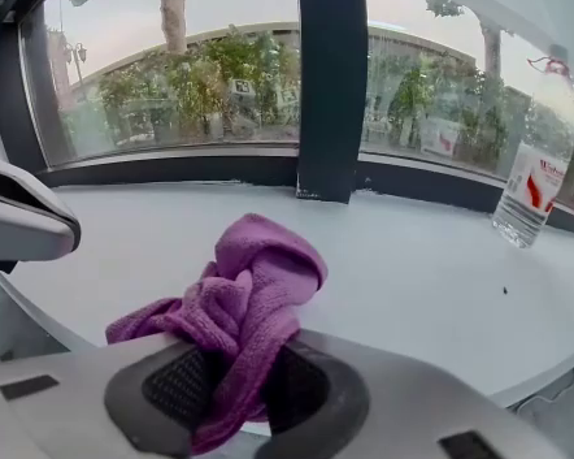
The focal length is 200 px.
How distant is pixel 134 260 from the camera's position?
162 millimetres

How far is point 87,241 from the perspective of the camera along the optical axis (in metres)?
0.17

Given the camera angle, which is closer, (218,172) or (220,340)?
(220,340)

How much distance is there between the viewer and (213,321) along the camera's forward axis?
0.08 meters

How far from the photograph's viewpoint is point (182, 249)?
0.18 metres

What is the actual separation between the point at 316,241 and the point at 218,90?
13.19 inches

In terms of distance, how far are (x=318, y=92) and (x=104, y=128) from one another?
1.770ft

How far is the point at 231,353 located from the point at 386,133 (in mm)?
410

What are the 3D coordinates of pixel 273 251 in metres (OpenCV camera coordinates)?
(-0.008, 0.013, 0.113)

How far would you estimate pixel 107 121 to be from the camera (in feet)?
1.07

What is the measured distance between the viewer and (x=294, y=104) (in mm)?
321

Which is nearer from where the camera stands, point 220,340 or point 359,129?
point 220,340

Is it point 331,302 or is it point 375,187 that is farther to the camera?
point 375,187

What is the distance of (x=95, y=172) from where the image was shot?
0.984 feet

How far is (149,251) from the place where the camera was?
17.5 centimetres

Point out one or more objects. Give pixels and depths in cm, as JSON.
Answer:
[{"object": "sill", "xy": [414, 275], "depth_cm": 17.5}, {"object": "purple cloth", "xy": [244, 302], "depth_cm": 8.9}]

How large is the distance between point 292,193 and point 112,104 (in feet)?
1.62

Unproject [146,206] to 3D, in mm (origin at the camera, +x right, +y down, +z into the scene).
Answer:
(-214, -36, 248)
